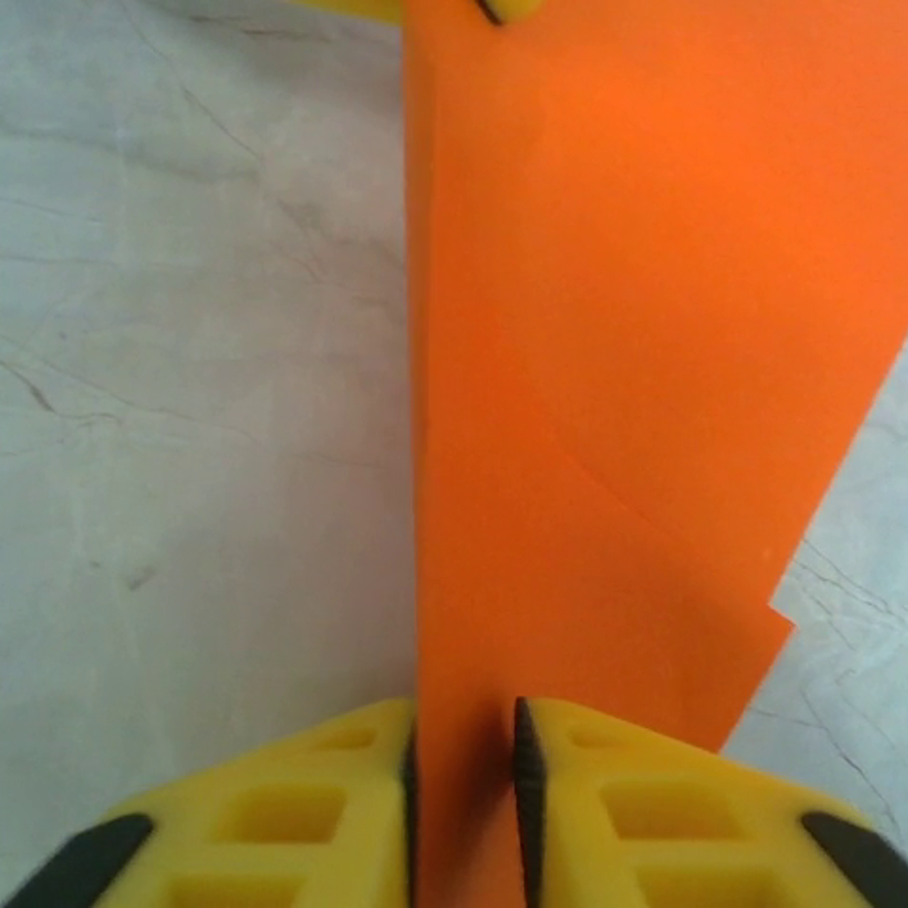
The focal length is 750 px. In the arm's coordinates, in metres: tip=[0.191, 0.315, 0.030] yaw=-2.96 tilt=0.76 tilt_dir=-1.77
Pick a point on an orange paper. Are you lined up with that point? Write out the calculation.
Orange paper: at (687, 209)
Spot straight below the gripper: (458, 731)
Error right in the picture ≈ 0.051 m
Error up in the picture ≈ 0.092 m
Picture right, in the arm's axes = (cos(yaw), sin(yaw)) = (cos(-2.96), sin(-2.96)) = (-0.984, -0.181)
Picture up, in the arm's axes = (-sin(yaw), cos(yaw)) = (0.181, -0.984)
Move = error right × picture right + error up × picture up = 0.051 × (-0.984, -0.181) + 0.092 × (0.181, -0.984) = (-0.034, -0.100) m
Target = tip + move = (0.191, 0.315) + (-0.034, -0.100) = (0.157, 0.215) m
Length of the move = √((-0.034)² + (-0.100)²) = 0.106 m
Lined up (within 0.02 m)? 0.106 ≥ 0.02, so no
